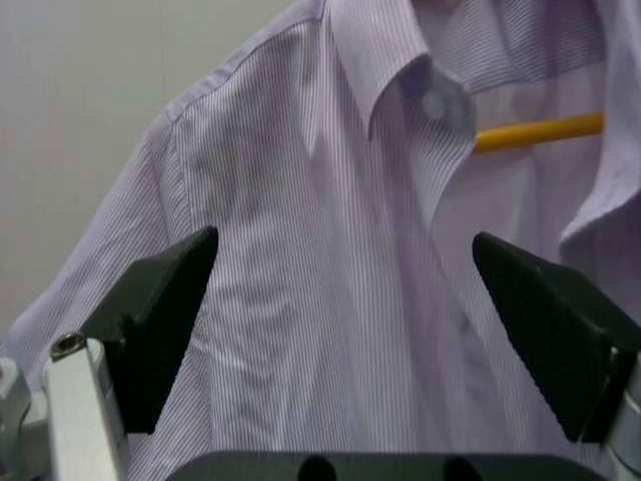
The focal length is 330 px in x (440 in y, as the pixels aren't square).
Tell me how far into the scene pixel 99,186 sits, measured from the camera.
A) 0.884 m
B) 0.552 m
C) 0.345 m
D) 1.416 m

B) 0.552 m

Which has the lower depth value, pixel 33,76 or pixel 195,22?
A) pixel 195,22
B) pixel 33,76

B) pixel 33,76

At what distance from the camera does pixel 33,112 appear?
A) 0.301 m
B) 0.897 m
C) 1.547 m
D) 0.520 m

D) 0.520 m

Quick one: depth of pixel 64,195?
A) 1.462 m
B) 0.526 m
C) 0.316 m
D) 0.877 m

B) 0.526 m

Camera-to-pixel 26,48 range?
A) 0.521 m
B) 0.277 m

A) 0.521 m

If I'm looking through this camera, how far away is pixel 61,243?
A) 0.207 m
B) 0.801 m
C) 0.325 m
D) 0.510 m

D) 0.510 m

